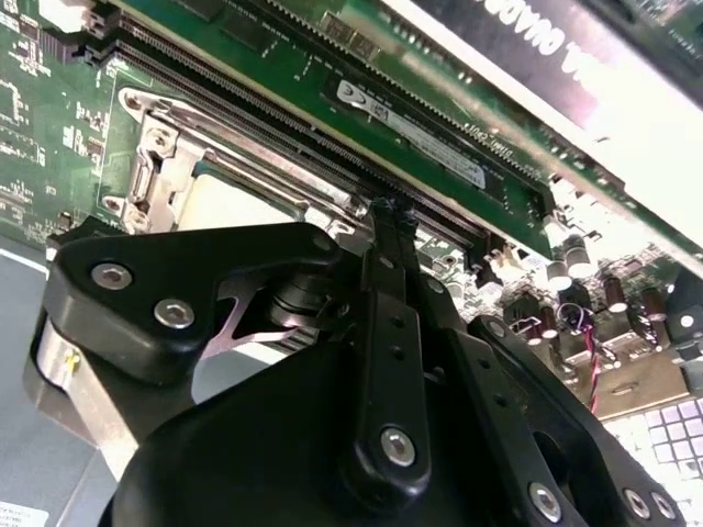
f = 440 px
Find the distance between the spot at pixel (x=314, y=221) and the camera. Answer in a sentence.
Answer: The distance between the lens and the spot at pixel (x=314, y=221) is 16 cm.
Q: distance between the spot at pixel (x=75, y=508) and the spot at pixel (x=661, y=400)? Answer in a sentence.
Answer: The vector from the spot at pixel (x=75, y=508) to the spot at pixel (x=661, y=400) has a length of 23 cm.
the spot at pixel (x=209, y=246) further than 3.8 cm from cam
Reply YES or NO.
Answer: YES
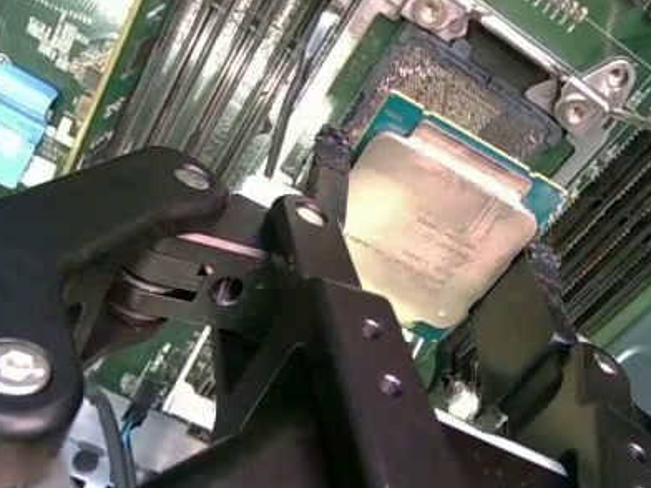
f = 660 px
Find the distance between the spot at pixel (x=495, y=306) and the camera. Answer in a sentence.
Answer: The distance between the lens and the spot at pixel (x=495, y=306) is 15 cm.
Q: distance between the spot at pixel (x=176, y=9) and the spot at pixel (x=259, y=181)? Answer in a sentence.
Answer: The vector from the spot at pixel (x=176, y=9) to the spot at pixel (x=259, y=181) has a length of 7 cm.
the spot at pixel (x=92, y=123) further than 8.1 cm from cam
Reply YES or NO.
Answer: YES
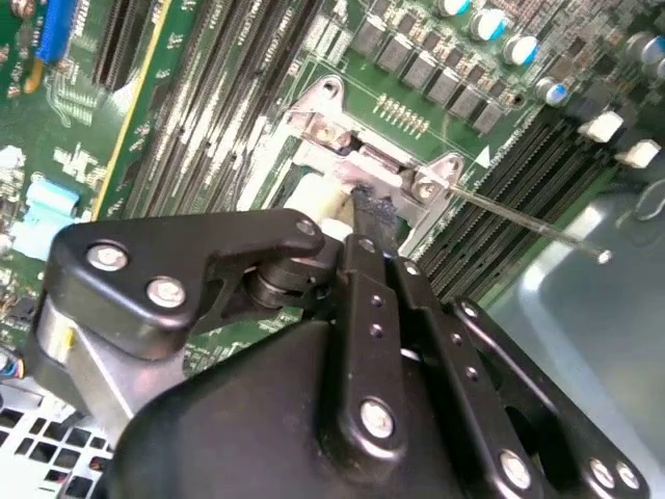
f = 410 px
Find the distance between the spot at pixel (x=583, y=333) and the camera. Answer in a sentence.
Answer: The distance between the lens and the spot at pixel (x=583, y=333) is 16 cm.
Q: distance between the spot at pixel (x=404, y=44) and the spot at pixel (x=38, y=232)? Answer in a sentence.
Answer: The vector from the spot at pixel (x=404, y=44) to the spot at pixel (x=38, y=232) has a length of 16 cm.
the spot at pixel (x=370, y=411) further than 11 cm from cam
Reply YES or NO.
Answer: NO
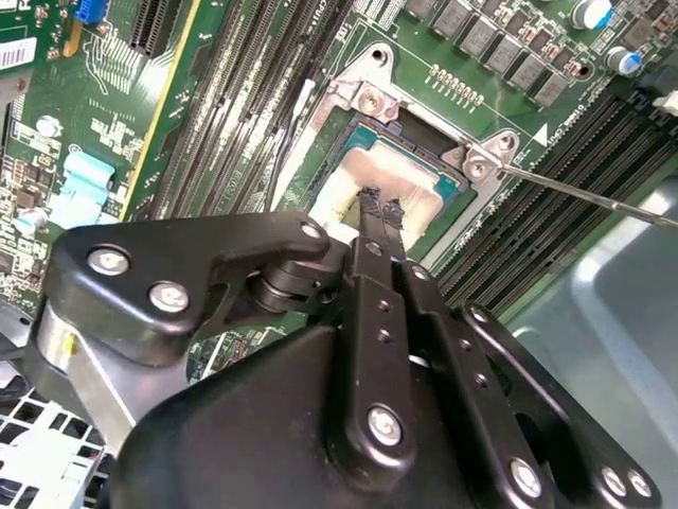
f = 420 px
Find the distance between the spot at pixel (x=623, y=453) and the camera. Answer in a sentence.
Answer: The distance between the lens and the spot at pixel (x=623, y=453) is 9 cm.
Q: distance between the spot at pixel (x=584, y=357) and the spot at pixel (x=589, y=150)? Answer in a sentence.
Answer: The vector from the spot at pixel (x=584, y=357) to the spot at pixel (x=589, y=150) has a length of 8 cm.
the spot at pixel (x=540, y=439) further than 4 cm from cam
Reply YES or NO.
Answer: YES
